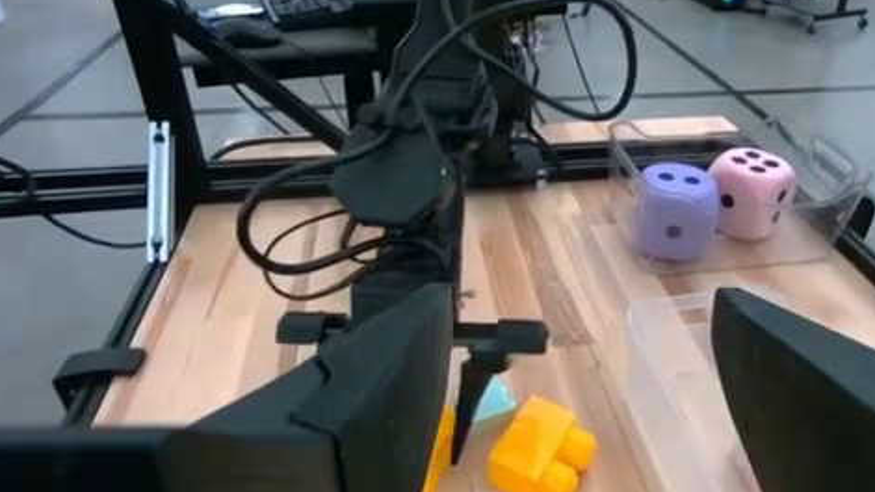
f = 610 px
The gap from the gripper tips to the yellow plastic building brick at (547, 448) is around 34 cm.
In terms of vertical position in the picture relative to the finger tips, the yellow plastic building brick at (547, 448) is further down.
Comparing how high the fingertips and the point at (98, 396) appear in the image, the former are higher.
